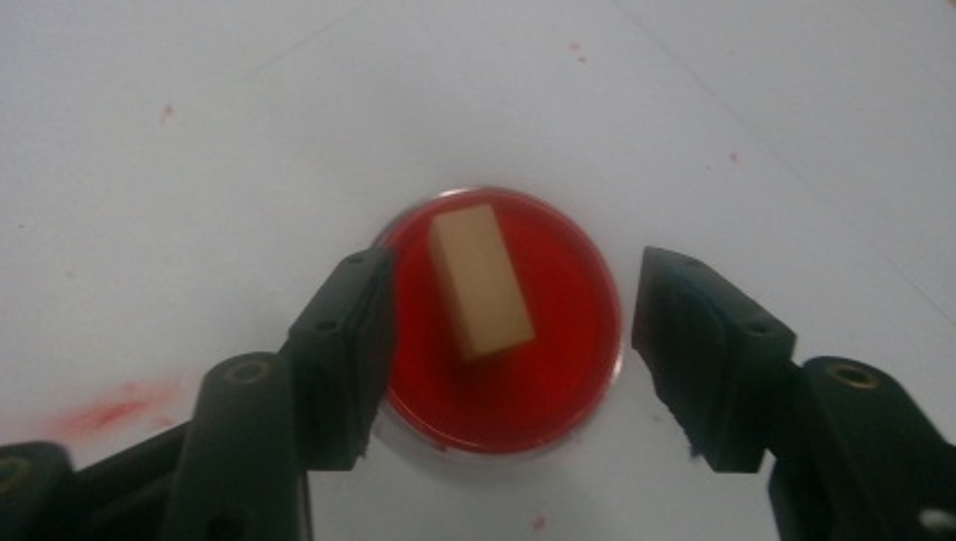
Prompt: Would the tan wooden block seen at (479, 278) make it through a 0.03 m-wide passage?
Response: Yes

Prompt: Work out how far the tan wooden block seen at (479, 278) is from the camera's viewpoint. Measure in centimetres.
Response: I'd say 11.6 cm.

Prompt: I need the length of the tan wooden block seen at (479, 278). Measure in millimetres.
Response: Maybe 35 mm.

